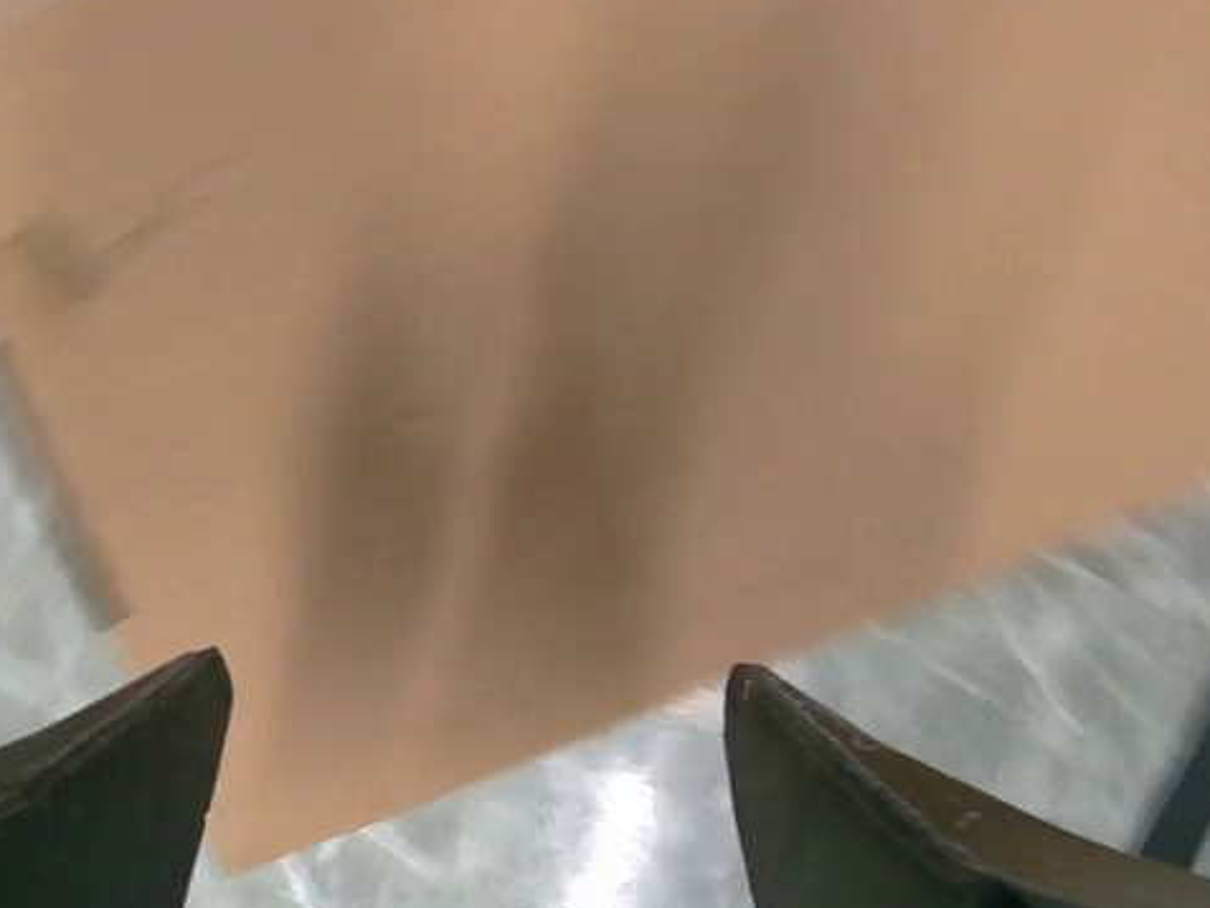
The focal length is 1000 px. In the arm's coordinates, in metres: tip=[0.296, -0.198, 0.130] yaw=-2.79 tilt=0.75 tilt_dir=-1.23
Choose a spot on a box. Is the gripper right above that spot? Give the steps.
Box: pixel (523, 341)
Going straight down, the gripper lands at: (485, 612)
Gap right in the picture: about 0.007 m
Gap up in the picture: about 0.055 m
Picture right, in the arm's axes = (cos(yaw), sin(yaw)) = (cos(-2.79), sin(-2.79)) = (-0.939, -0.344)
Picture up, in the arm's axes = (-sin(yaw), cos(yaw)) = (0.344, -0.939)
Move = gap right * picture right + gap up * picture up = 0.007 * (-0.939, -0.344) + 0.055 * (0.344, -0.939) = (0.012, -0.054) m
Goal = tip + move = (0.296, -0.198) + (0.012, -0.054) = (0.308, -0.252) m
Length of the move = sqrt(0.012^2 + (-0.054)^2) = 0.055 m
Lined up (within 0.02 m)? 0.055 >= 0.02, so no
